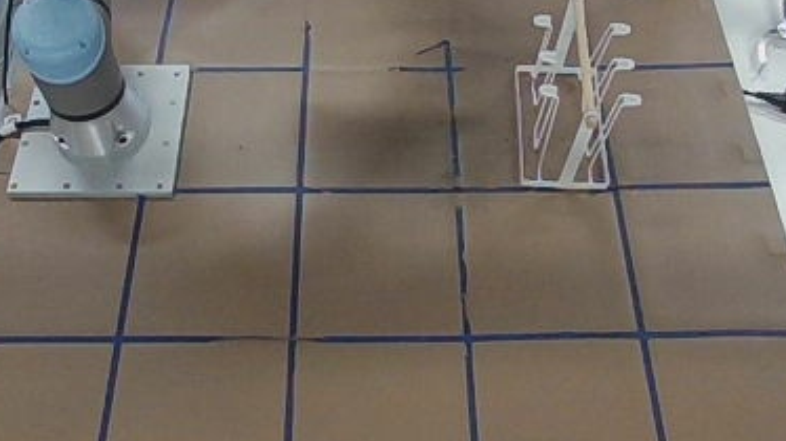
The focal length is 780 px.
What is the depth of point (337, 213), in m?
1.16
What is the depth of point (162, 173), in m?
1.18
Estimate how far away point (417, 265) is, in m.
1.12
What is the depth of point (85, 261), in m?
1.12
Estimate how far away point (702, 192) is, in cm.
116.9
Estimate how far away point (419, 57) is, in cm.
130.9
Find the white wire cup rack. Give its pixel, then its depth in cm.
(564, 120), 122.9 cm
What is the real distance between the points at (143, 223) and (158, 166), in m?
0.10
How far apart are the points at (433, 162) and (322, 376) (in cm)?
37.9
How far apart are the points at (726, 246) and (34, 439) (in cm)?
98.6
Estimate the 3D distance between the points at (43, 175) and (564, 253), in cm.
79.0
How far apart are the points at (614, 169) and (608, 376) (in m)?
0.34
